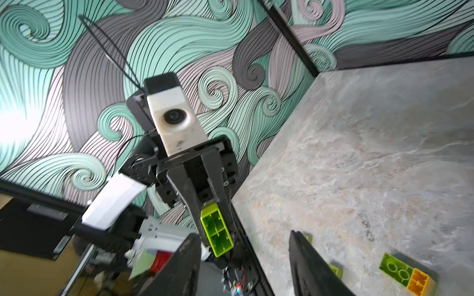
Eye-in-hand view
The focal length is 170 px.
If a cloth is pulled across the picture starting from the left edge, which gets covered first: the lime green lego brick near [214, 226] or the yellow lego brick near [422, 285]? Answer: the lime green lego brick
A vertical partition drawn in the image halfway between the lime green lego brick near [214, 226] and the yellow lego brick near [422, 285] splits the picture in two. Which part holds the lime green lego brick near [214, 226]: right or left? Answer: left
A scanner reads this picture one horizontal line at a time, beginning with the bottom line. Which of the lime green lego brick near [214, 226] or the yellow lego brick near [422, 285] does it reach first? Answer: the yellow lego brick
